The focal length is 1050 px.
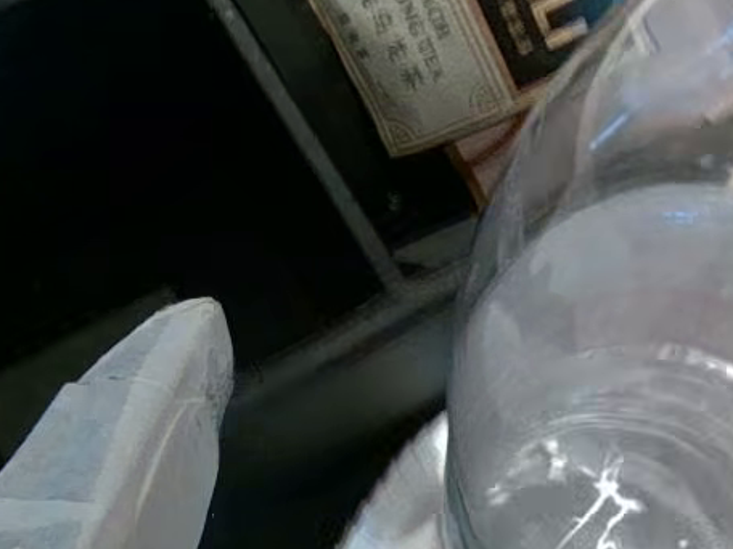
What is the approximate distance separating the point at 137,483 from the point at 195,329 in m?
0.03

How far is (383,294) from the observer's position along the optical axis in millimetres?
195

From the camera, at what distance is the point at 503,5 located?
0.20 m

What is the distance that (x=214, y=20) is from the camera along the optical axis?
210 millimetres

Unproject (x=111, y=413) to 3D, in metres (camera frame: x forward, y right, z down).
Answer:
(0.110, -0.026, 0.014)

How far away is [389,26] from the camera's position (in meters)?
0.21

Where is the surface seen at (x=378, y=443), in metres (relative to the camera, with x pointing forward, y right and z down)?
(0.233, 0.003, 0.038)

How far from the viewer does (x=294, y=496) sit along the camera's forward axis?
0.23 meters

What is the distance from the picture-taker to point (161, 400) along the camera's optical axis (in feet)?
0.37

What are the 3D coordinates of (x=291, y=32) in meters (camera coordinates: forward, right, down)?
(0.210, -0.014, -0.046)

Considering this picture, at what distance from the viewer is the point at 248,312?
0.25 m

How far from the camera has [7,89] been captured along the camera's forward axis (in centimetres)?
21.4

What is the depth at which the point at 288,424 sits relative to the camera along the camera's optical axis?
20.0cm
